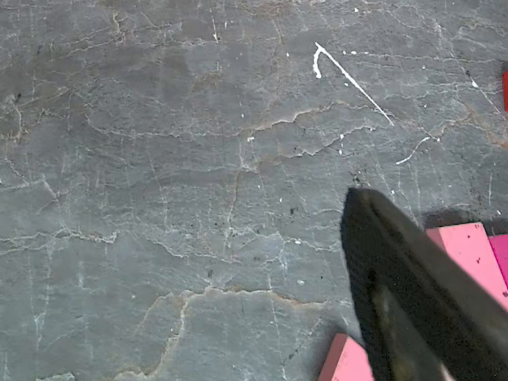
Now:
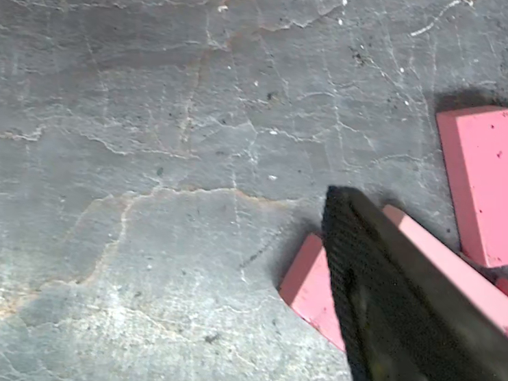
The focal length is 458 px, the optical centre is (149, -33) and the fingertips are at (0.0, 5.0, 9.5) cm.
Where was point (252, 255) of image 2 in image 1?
[290, 354]
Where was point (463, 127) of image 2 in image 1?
[445, 236]
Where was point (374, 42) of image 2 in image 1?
[368, 169]
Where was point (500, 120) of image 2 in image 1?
[474, 231]
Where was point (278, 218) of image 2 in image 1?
[309, 319]
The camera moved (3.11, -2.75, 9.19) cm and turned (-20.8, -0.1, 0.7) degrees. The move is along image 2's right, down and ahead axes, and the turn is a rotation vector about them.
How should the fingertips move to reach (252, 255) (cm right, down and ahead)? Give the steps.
Same point in image 1: (290, 354)
Lens distortion: small
Corrected for the turn = (290, 354) rotated by (20.8, 0.1, -0.7) degrees = (267, 127)
Parallax in y = 127 - 255 = -128 px
Pixels from centre = 127 - (-33) = 160 px
Depth = (focal length × move down - pixels from centre × move ahead) / parallax = (458 × (-2.75) - 160 × 9.19) / (-128) = (-1259.5 - 1470.4) / (-128) = -2729.9 / (-128) = 21.3 cm
Right of the camera ≈ 4.8 cm
Down from the camera ≈ 12.6 cm
From the fingertips = (right, down, depth) - fingertips = (4.8, 12.6, 21.3) - (0.0, 5.0, 9.5) = (4.8, 7.6, 11.8) cm
Between the fingers? no
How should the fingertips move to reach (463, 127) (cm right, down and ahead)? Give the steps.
Same point in image 1: (445, 236)
Lens distortion: small, but non-square pixels can throw off triangulation
Depth by eye ≈ 20.7 cm
Right of the camera ≈ 14.2 cm
Down from the camera ≈ 6.8 cm
From the fingertips = (right, down, depth) - fingertips = (14.2, 6.8, 20.7) - (0.0, 5.0, 9.5) = (14.2, 1.8, 11.2) cm
Between the fingers? no
